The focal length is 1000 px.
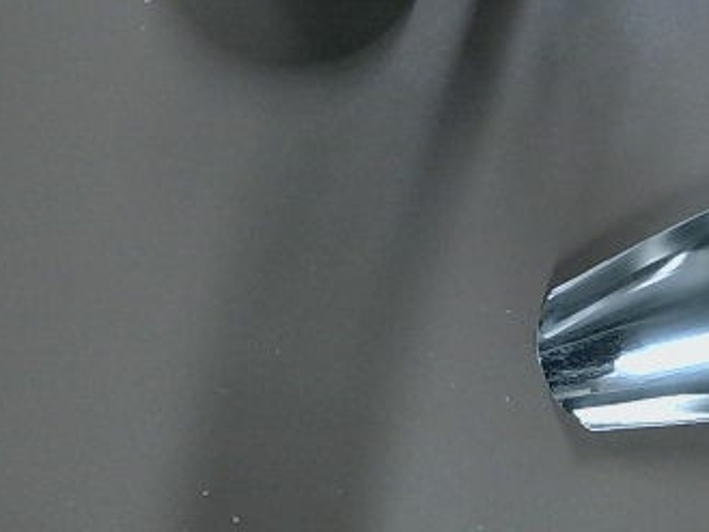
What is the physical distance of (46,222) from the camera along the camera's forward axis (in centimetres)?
51.8

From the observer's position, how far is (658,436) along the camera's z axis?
1.544 ft

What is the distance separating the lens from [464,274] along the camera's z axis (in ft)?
1.61

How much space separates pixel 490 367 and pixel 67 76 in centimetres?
25.6

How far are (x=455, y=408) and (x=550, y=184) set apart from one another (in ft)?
0.40

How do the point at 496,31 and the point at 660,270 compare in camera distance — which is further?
the point at 496,31

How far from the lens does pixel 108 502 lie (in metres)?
0.50

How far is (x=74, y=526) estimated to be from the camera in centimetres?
49.9

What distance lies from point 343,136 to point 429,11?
0.08 m

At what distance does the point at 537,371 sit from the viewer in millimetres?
481

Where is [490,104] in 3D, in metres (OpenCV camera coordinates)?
(0.068, -0.082, 0.499)

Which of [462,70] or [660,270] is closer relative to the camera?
[660,270]

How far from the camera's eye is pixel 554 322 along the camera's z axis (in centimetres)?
47.3

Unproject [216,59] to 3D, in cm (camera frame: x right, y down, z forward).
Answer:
(-6.8, -10.4, 51.8)

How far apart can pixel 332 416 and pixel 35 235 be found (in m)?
0.17

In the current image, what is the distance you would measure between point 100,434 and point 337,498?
0.12m

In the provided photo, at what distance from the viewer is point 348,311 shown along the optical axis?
49.5cm

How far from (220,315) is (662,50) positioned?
0.847ft

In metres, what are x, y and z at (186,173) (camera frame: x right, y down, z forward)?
(-0.082, -0.046, 0.513)

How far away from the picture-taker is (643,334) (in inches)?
18.12
